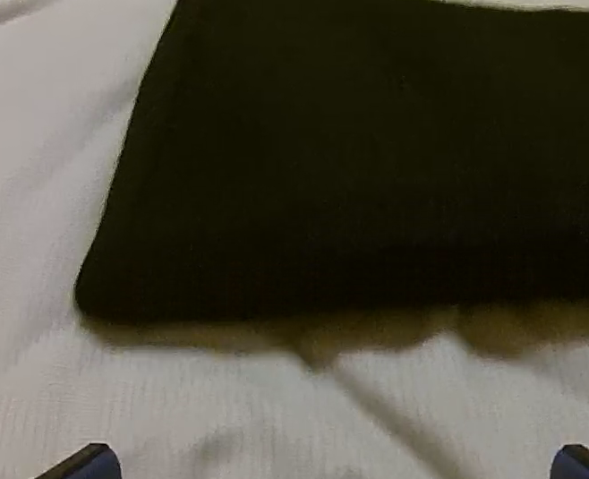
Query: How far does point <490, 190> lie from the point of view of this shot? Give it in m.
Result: about 0.235 metres
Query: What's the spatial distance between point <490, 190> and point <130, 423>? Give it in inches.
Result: about 5.8 inches
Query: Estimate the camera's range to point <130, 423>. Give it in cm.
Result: about 20.4 centimetres
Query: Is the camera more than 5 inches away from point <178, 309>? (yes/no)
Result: yes
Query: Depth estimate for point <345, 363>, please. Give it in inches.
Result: about 8.6 inches
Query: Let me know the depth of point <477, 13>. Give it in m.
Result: about 0.336 metres
